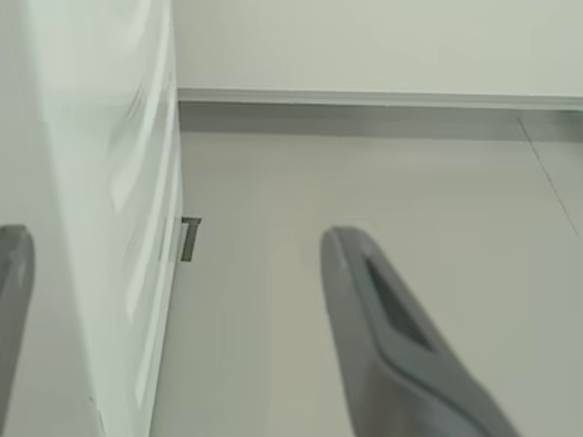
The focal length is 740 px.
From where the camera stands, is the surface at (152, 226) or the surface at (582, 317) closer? The surface at (152, 226)
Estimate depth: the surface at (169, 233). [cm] 74.3 cm
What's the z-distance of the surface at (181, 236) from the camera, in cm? 85.4 cm
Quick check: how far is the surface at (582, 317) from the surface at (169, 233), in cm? 41.6 cm
